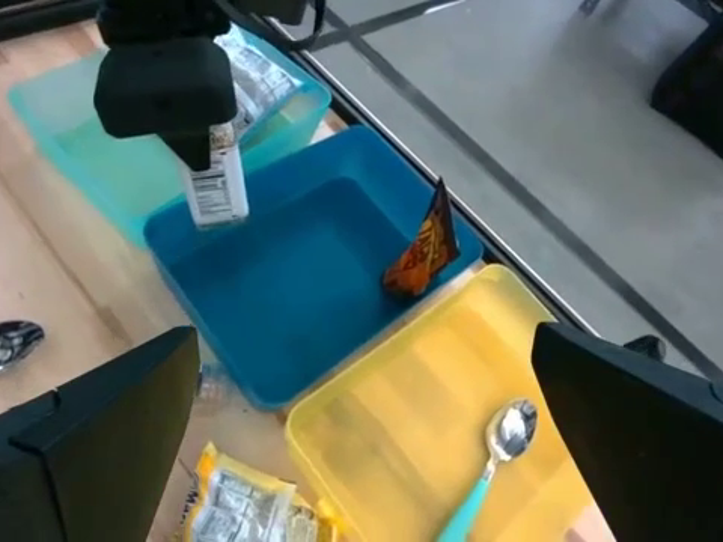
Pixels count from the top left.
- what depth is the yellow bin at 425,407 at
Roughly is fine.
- 44 centimetres.
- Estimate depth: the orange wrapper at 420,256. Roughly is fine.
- 44 centimetres.
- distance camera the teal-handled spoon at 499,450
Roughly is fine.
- 43 centimetres.
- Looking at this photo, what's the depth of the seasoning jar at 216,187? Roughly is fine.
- 34 centimetres.
